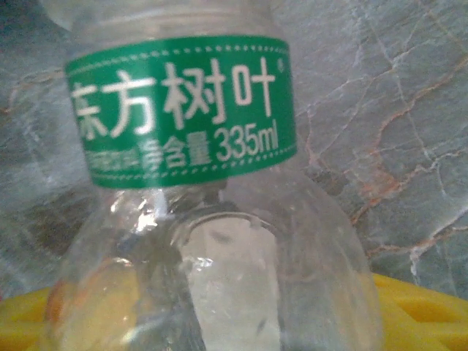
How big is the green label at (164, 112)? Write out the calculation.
Real size ~ 5.3 cm
Edge pixels: (77, 121), (293, 100)
Apparent size = sqrt((293 - 77)**2 + (121 - 100)**2) = 217 px
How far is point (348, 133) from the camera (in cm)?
8.6
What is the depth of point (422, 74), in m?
0.081
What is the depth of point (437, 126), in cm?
8.5
